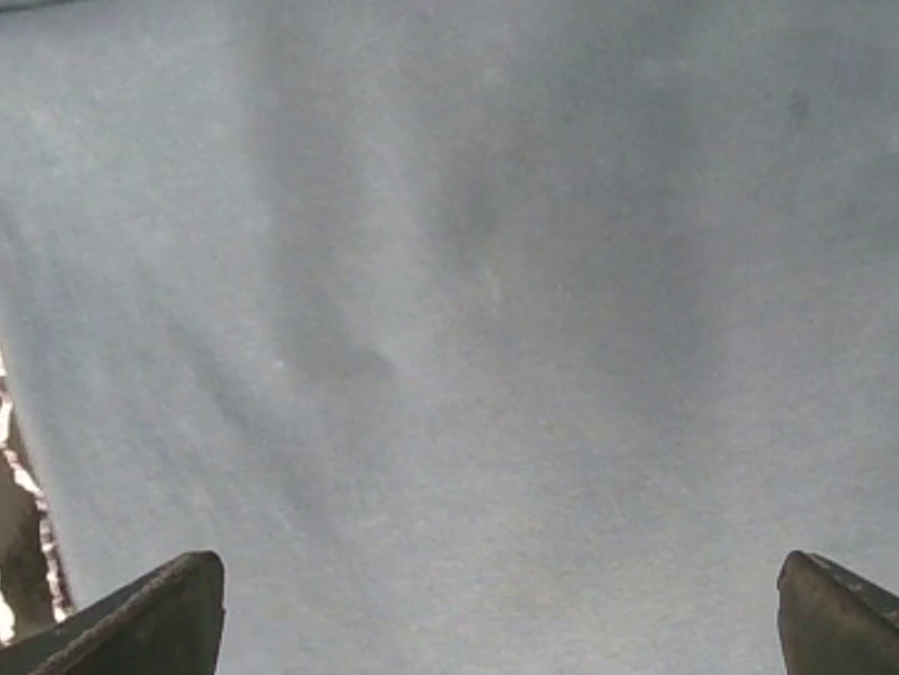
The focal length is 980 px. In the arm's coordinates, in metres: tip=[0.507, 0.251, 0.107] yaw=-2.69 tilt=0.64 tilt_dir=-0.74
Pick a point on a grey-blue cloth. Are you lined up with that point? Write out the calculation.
Grey-blue cloth: pixel (501, 260)
Where the gripper would land if lowered vertically: (575, 466)
Gap right in the picture ≈ -0.016 m
Gap up in the picture ≈ 0.042 m
Picture right, in the arm's axes = (cos(yaw), sin(yaw)) = (cos(-2.69), sin(-2.69)) = (-0.900, -0.436)
Picture up, in the arm's axes = (-sin(yaw), cos(yaw)) = (0.436, -0.900)
Move = gap right × picture right + gap up × picture up = -0.016 × (-0.900, -0.436) + 0.042 × (0.436, -0.900) = (0.033, -0.031) m
Target = tip + move = (0.507, 0.251) + (0.033, -0.031) = (0.540, 0.220) m
Distance to move = √(0.033² + (-0.031)²) = 0.045 m
Lined up (within 0.02 m)? 0.045 ≥ 0.02, so no
